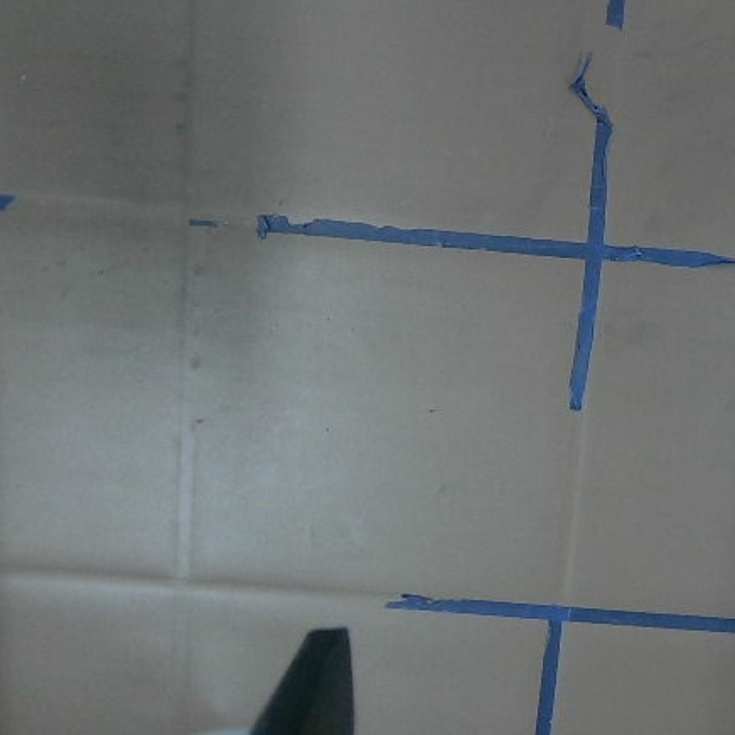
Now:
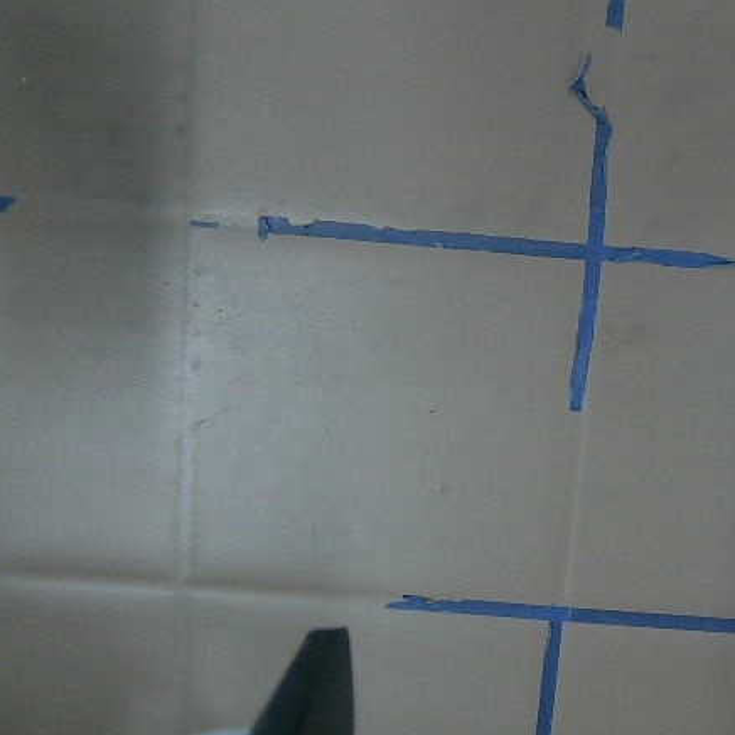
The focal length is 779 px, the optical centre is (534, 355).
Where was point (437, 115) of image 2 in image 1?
[437, 114]
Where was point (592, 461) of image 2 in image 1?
[592, 460]
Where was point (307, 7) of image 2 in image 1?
[307, 5]
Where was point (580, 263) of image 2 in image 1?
[581, 263]
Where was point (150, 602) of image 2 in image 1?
[150, 602]
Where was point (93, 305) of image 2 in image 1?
[92, 305]
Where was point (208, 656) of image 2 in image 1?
[207, 656]
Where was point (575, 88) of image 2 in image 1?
[576, 87]
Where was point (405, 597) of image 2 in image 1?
[404, 597]
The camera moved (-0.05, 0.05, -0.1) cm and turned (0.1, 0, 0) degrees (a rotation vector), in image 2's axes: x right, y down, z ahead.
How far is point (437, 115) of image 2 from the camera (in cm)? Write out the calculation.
In image 1: (437, 114)
Lens distortion: small
Without the rotation = (437, 114) rotated by (-0.1, 0, 0) degrees = (437, 115)
Shift in x = 437 − 437 = 0 px, too small to triangulate
Depth by eye ≈ 47.3 cm
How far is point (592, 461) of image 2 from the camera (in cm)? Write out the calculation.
In image 1: (592, 460)
Lens distortion: small
Without the rotation = (592, 460) rotated by (-0.1, 0, 0) degrees = (592, 461)
Shift in x = 592 − 592 = 0 px, too small to triangulate
Depth by eye ≈ 50.4 cm
